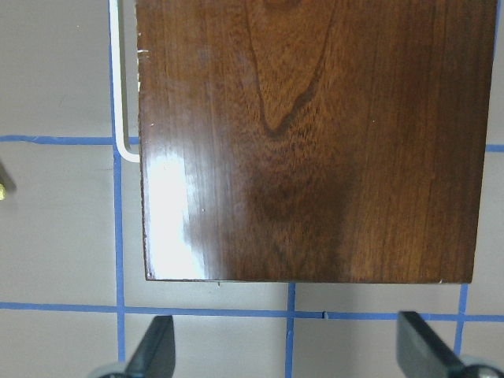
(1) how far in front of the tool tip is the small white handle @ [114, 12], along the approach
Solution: Around 0.178m
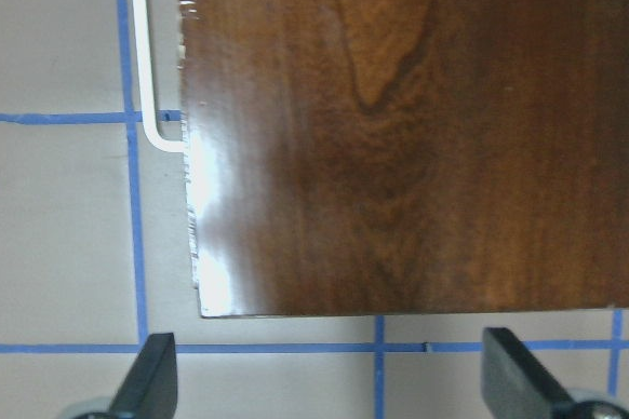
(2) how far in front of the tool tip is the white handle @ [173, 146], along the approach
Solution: Around 0.176m
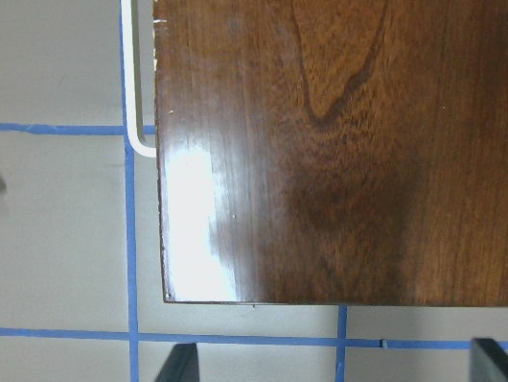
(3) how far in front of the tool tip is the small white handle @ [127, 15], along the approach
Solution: Around 0.175m
